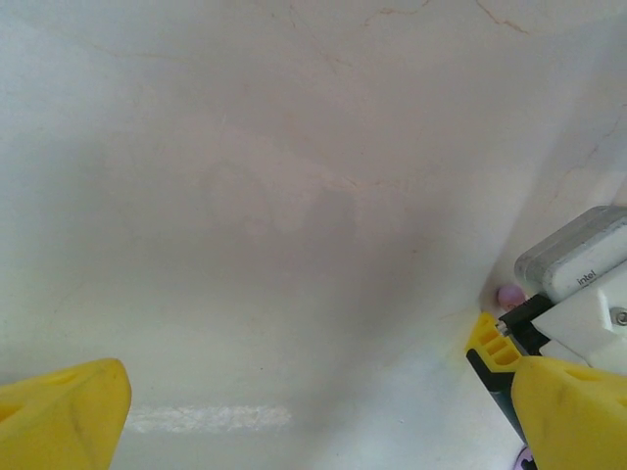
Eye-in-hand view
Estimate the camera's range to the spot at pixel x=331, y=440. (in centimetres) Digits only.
17.5
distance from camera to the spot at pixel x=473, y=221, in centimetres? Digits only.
21.4
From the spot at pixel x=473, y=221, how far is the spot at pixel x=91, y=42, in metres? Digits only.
0.191
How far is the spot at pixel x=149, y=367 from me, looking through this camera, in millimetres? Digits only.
126
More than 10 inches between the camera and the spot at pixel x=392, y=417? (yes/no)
No
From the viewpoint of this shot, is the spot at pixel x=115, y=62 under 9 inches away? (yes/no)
Yes
